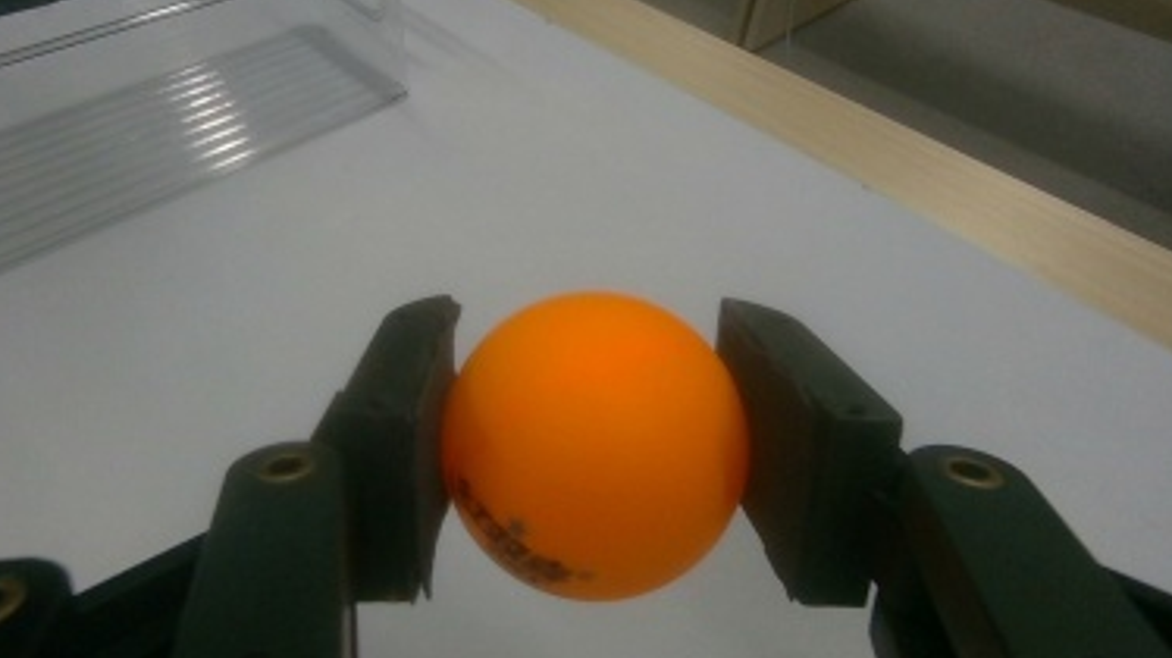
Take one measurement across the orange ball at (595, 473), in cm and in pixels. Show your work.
Real size ≈ 3.6 cm
Endpoints: (595, 296), (595, 600)
Size in the image = 600 - 296 = 304 px
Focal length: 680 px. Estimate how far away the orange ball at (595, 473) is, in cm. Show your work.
Distance from the camera = focal length · real size / size in the image = 680 · 3.6 / 304 = 8.1 cm
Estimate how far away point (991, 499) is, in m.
0.061
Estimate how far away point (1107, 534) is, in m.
0.197
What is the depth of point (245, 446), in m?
0.209
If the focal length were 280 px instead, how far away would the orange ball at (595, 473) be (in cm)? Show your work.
Distance from the camera = focal length · real size / size in the image = 280 · 3.6 / 304 = 3.3 cm
